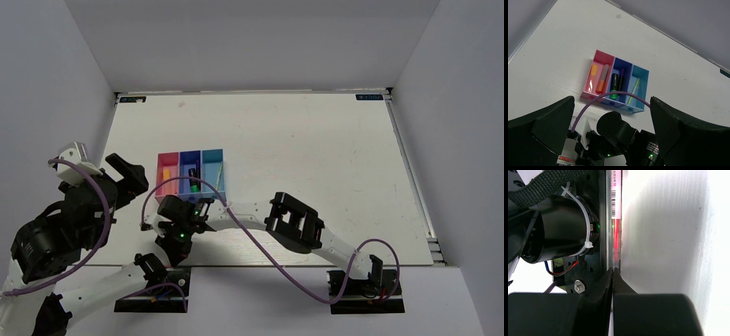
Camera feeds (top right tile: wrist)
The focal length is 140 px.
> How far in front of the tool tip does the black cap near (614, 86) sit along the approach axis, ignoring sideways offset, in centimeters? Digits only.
24.3
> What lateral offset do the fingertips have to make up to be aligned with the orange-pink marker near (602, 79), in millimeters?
left: 49
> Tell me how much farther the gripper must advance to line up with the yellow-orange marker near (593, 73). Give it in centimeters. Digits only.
27.2
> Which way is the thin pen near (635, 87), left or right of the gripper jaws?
right
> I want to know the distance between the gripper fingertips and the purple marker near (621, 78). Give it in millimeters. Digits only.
395
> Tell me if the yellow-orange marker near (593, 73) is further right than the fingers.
No.
